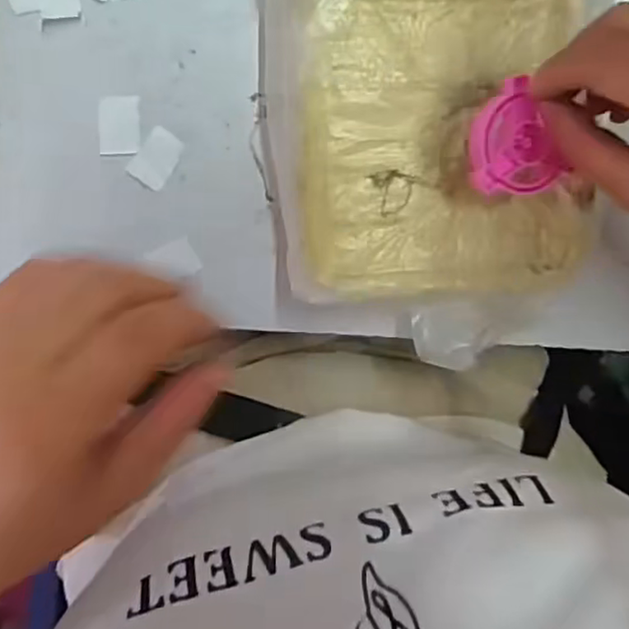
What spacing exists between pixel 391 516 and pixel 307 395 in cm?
14.3

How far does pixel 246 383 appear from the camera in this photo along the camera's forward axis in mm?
384

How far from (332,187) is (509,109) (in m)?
0.093

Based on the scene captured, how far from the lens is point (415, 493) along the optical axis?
26.4 cm

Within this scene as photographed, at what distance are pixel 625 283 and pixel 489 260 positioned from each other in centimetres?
10.0

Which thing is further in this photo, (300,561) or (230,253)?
(230,253)

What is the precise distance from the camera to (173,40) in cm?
30.5

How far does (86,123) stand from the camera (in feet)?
1.018

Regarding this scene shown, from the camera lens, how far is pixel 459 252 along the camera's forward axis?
317 mm

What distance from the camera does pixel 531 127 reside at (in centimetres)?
27.6

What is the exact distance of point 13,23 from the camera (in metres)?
0.295

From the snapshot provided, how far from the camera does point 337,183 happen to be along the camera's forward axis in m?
0.305

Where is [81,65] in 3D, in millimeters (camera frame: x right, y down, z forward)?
(-120, -129, 302)

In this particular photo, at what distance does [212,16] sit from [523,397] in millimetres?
322

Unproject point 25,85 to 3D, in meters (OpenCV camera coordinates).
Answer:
(-0.148, -0.118, 0.304)

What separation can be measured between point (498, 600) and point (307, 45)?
236 millimetres

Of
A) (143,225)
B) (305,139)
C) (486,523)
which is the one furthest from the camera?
(143,225)

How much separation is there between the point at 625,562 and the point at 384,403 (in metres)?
0.174

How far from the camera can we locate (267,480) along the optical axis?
291 millimetres

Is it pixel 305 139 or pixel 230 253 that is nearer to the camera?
pixel 305 139

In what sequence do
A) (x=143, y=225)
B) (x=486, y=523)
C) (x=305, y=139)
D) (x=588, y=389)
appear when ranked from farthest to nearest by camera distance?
(x=588, y=389), (x=143, y=225), (x=305, y=139), (x=486, y=523)

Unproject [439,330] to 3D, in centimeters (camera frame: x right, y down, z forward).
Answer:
(6.5, 0.5, 32.6)

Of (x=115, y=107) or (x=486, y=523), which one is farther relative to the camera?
(x=115, y=107)
